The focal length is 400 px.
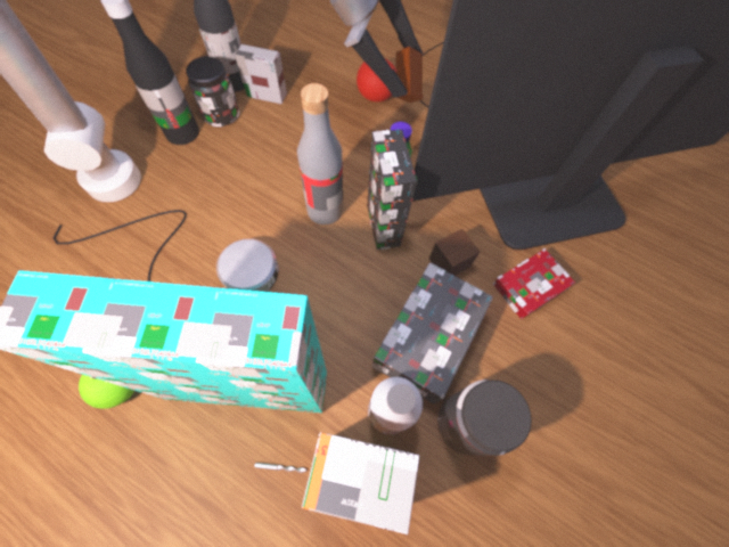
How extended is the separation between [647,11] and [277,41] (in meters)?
0.68

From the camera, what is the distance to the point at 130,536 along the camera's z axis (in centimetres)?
45.8

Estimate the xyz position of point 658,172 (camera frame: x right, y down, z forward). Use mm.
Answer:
(531, -182, 713)

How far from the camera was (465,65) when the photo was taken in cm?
38.1

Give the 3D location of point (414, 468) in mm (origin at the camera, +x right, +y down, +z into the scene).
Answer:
(45, 177, 359)

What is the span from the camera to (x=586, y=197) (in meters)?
0.67

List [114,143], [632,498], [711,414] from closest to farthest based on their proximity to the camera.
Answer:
1. [632,498]
2. [711,414]
3. [114,143]

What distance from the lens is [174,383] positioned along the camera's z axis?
0.37 m

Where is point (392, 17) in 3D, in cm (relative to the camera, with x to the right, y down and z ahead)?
(3.9, -35.4, 54.9)

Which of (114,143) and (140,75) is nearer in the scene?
(140,75)

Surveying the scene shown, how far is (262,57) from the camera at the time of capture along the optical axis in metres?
0.68

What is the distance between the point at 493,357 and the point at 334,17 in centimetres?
78.0

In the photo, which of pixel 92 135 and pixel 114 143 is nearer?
pixel 92 135

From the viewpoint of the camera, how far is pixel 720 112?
56.3cm

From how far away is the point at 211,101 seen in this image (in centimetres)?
66.4

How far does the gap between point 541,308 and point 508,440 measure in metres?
0.26

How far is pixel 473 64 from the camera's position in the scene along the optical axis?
0.38 meters

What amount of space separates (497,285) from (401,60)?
35.5 cm

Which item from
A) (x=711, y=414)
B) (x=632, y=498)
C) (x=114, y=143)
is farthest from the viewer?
(x=114, y=143)

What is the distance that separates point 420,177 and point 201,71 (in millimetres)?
408

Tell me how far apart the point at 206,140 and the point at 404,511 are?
0.65m

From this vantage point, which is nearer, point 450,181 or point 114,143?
point 450,181

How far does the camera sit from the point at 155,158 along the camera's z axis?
0.69 metres
